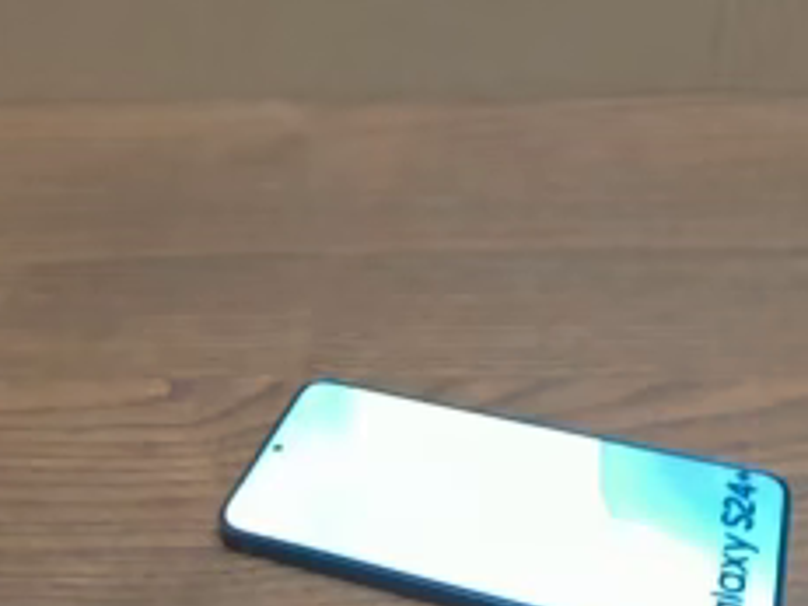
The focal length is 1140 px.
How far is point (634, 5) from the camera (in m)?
0.596
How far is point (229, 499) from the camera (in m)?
0.340
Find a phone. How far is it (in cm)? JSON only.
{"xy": [596, 537], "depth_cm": 32.2}
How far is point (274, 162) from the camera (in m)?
0.555
